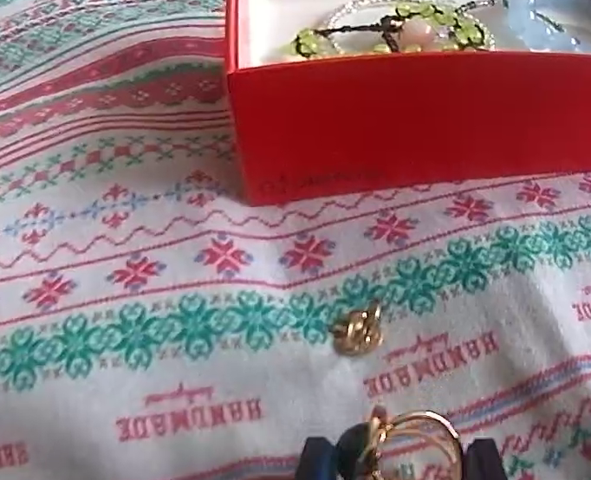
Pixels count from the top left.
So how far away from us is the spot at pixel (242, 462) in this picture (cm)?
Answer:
about 12.7 centimeters
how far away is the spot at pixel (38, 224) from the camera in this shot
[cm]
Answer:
about 17.2 centimeters
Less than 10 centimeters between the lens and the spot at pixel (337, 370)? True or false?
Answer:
false
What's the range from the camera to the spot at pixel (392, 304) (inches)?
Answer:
about 6.2 inches
